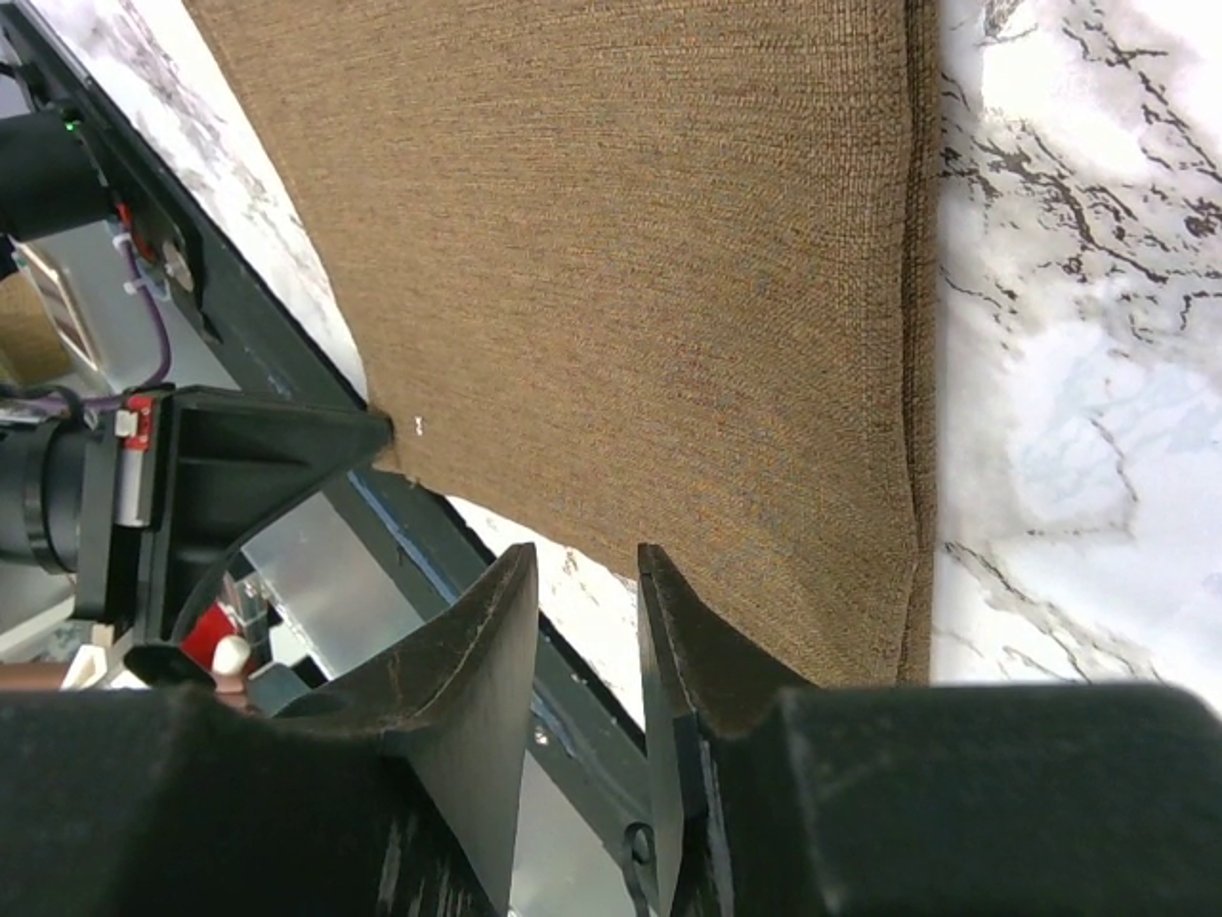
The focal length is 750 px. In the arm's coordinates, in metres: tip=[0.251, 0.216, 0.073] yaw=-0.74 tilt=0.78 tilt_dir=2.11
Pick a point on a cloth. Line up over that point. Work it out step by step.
Cloth: pixel (621, 234)
Where the gripper would land: (751, 436)
Offset right in the image ≈ -0.041 m
Offset up in the image ≈ 0.040 m
Image right, in the arm's axes = (cos(yaw), sin(yaw)) = (cos(-0.74), sin(-0.74)) = (0.738, -0.674)
Image up, in the arm's axes = (-sin(yaw), cos(yaw)) = (0.674, 0.738)
Move = offset right × image right + offset up × image up = -0.041 × (0.738, -0.674) + 0.040 × (0.674, 0.738) = (-0.003, 0.057) m
Goal = tip + move = (0.251, 0.216) + (-0.003, 0.057) = (0.248, 0.273) m
Distance to move = √((-0.003)² + 0.057²) = 0.057 m
Lined up before the move (within 0.02 m)? 0.057 ≥ 0.02, so no
